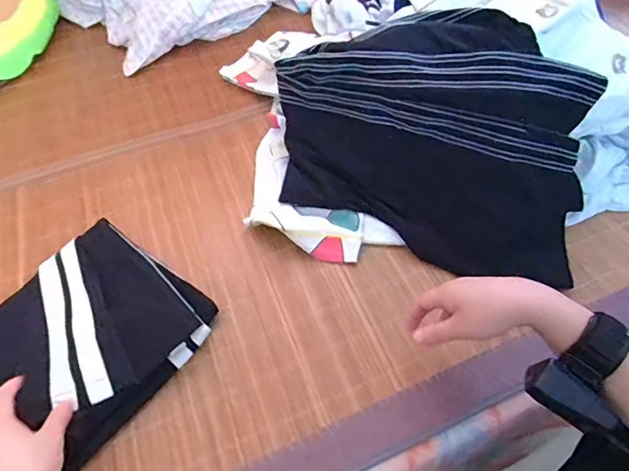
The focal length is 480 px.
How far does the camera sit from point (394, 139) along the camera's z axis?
64.5 centimetres

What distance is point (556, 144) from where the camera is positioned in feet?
1.94

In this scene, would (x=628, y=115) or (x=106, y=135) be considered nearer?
(x=628, y=115)

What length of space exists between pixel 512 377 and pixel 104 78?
0.86 meters

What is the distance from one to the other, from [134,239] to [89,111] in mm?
322

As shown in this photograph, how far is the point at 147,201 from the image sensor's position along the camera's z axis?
0.73m

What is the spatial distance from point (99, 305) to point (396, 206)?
0.39m

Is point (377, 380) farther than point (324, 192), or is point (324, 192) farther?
point (324, 192)

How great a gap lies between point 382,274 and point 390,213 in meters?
0.09

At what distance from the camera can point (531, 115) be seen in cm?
56.4

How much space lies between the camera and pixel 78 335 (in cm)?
56.3

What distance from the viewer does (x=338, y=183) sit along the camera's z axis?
2.246ft

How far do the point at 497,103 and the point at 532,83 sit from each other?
0.172 ft

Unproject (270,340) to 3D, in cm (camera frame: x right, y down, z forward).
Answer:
(-5.1, 12.5, 58.5)

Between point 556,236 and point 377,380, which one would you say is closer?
point 377,380

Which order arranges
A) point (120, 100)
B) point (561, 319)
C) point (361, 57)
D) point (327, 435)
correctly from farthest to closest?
point (120, 100), point (361, 57), point (327, 435), point (561, 319)

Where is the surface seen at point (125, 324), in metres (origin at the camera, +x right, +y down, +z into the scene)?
(-0.215, 0.100, 0.568)

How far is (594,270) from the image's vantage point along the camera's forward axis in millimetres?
607

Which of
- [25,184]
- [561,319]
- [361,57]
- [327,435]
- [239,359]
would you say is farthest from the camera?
[25,184]

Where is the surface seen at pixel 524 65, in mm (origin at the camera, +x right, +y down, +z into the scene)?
(260, -210, 561)

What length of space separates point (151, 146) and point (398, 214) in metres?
0.42

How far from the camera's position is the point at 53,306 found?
59.3 cm

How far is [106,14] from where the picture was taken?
0.97 meters
